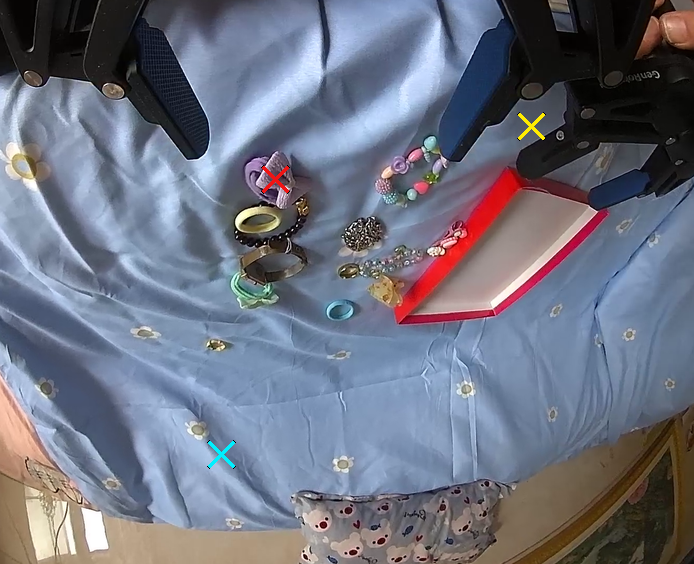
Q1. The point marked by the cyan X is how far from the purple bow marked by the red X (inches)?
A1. 24.1

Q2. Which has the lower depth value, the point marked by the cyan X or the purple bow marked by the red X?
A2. purple bow marked by the red X

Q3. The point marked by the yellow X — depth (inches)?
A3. 8.3

